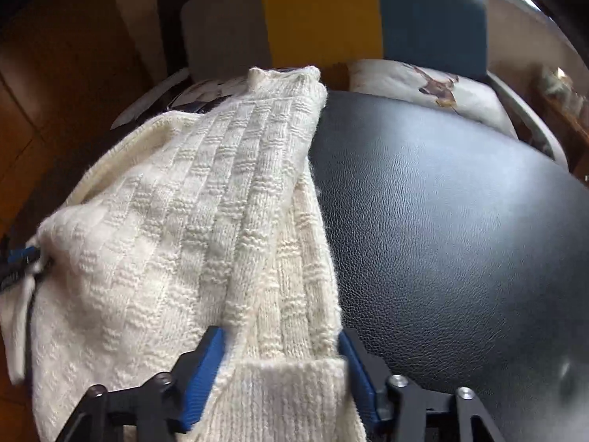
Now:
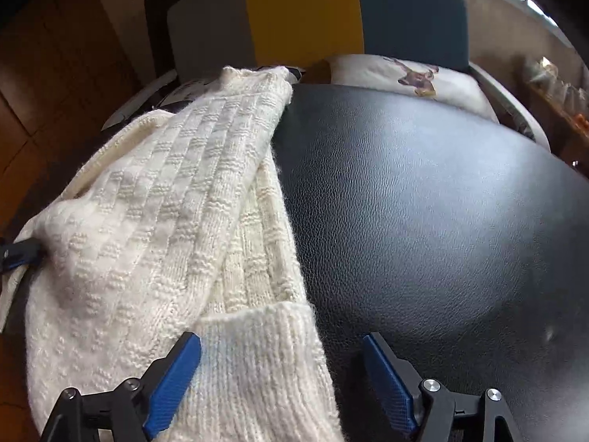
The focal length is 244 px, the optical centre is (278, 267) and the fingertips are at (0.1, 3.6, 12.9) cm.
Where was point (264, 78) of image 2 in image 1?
[295, 80]
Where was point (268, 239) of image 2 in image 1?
[309, 277]
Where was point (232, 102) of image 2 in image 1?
[262, 106]
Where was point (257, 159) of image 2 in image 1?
[295, 177]
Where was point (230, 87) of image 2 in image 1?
[259, 90]
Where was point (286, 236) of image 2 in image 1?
[328, 275]
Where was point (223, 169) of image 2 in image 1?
[258, 192]
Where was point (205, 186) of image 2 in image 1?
[238, 213]
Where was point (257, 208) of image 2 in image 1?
[296, 238]
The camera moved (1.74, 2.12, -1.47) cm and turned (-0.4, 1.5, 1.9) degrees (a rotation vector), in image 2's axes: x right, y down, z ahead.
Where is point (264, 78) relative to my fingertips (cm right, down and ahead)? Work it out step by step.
Same point in image 1: (295, 80)
Lens distortion: too large to triangulate
Estimated depth ≈ 20.2 cm
Right of the camera ≈ -1.6 cm
Down from the camera ≈ -20.3 cm
From the fingertips = (right, down, depth) - fingertips = (-1.6, -20.3, 20.2) - (0.1, 3.6, 12.9) = (-1.7, -23.9, 7.3) cm
Between the fingers? no
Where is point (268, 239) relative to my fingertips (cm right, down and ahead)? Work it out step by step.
Same point in image 1: (309, 277)
Lens distortion: small
Corrected for the turn = (309, 277) rotated by (0.4, -1.5, -1.9) degrees = (303, 274)
Shift in x = 303 - 268 = 35 px
Pixels from centre = 303 - 278 = 25 px
Depth = (focal length * move right - pixels from centre * move ahead) / shift = (244 * 1.74 - 25 * (-1.47)) / 35 = (424.56 - (-36.75)) / 35 = 461.31 / 35 = 13.2 cm
Right of the camera = (x - centre x) * depth / focal length = (268 - 278) * 13.2 / 244 = -0.5 cm
Down from the camera = (y - centre y) * depth / focal length = (239 - 267) * 13.2 / 244 = -1.5 cm
From the fingertips = (right, down, depth) - fingertips = (-0.5, -1.5, 13.2) - (0.1, 3.6, 12.9) = (-0.6, -5.1, 0.3) cm
Between the fingers? no
